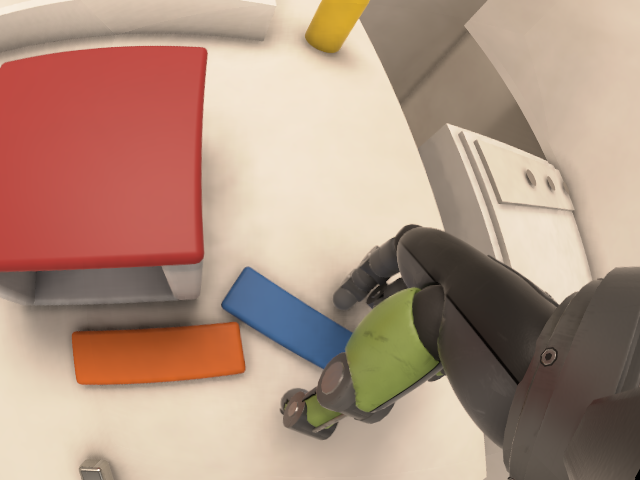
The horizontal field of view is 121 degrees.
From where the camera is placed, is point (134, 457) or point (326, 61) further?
point (326, 61)

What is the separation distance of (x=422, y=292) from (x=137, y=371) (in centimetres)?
14.4

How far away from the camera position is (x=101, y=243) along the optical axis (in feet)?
0.257

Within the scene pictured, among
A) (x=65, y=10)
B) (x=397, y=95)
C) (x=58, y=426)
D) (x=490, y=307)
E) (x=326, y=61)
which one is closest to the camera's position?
(x=490, y=307)

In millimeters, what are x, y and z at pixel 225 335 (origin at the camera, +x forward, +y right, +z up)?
(155, -52, -53)

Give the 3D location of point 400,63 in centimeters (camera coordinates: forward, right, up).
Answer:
(128.1, 39.7, 87.1)

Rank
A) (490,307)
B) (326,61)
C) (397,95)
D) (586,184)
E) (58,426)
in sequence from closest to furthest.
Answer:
1. (490,307)
2. (58,426)
3. (326,61)
4. (586,184)
5. (397,95)

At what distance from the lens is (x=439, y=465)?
18.2cm

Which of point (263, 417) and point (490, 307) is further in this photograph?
point (263, 417)

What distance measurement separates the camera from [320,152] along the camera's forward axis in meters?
0.235

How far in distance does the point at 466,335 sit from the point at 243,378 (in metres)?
0.135

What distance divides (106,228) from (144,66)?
0.079 m

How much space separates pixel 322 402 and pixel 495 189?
33.6 centimetres

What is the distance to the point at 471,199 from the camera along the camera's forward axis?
0.329 metres

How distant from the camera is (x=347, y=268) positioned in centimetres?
20.9

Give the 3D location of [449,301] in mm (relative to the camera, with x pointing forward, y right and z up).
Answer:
(77, 36, -17)

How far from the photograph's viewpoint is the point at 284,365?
6.69 inches

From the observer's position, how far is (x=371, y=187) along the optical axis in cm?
24.4

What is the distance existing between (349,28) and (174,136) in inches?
10.16

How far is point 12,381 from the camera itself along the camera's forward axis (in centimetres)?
9.6

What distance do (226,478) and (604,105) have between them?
754mm

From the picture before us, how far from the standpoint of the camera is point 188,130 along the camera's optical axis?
10.3 cm

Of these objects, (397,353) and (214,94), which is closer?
(397,353)
